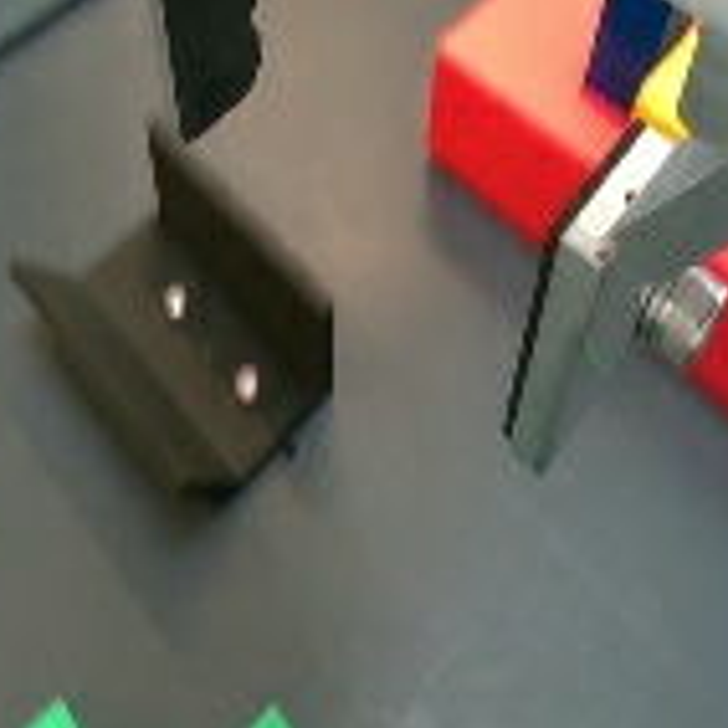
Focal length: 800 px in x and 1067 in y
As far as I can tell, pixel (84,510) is 13 inches from the camera.
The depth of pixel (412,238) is 16 inches.
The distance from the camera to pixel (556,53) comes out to 16 inches.
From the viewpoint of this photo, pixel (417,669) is 12 inches away.
